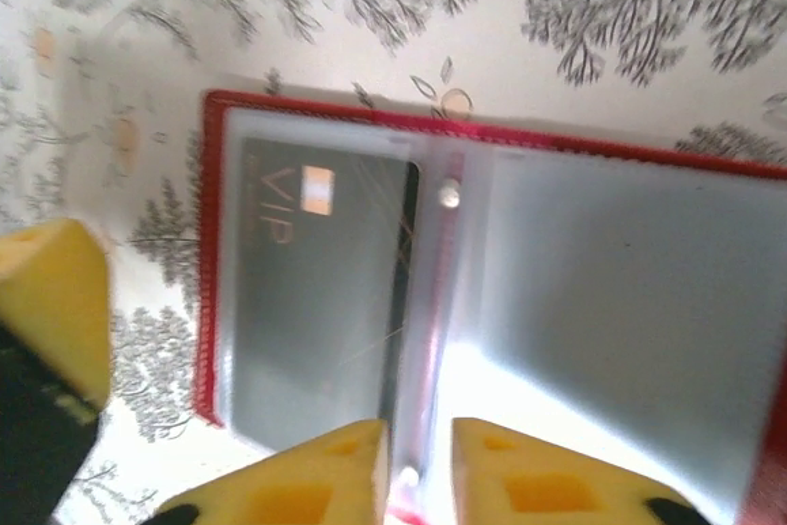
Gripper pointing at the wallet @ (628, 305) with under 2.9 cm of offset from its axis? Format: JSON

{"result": false}

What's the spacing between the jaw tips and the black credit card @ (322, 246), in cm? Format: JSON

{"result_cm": 6.6}

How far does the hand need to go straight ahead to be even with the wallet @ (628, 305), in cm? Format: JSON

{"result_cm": 2.1}

